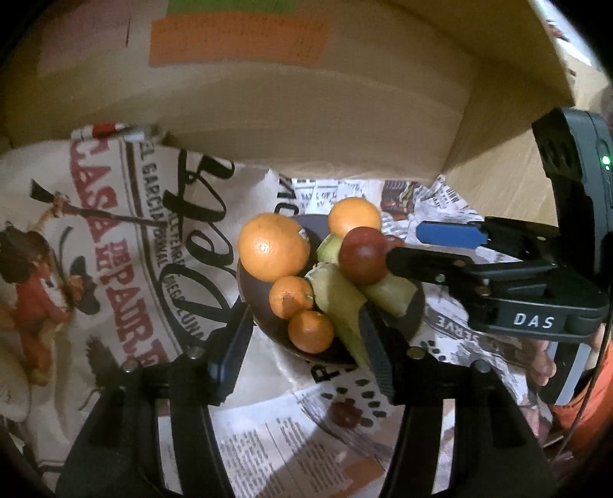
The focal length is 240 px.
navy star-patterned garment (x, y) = not found
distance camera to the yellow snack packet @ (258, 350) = no yellow snack packet in this image
